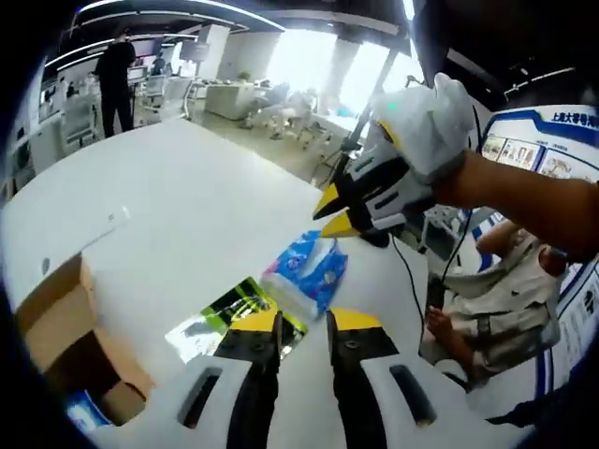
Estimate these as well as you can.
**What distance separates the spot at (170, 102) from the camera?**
1.5 metres

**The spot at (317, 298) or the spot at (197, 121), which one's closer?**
The spot at (317, 298)

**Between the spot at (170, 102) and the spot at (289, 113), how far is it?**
2.2 metres

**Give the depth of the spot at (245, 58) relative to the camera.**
3.7 metres

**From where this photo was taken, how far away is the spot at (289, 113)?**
3.1 metres

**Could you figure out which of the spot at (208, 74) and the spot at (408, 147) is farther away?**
The spot at (208, 74)

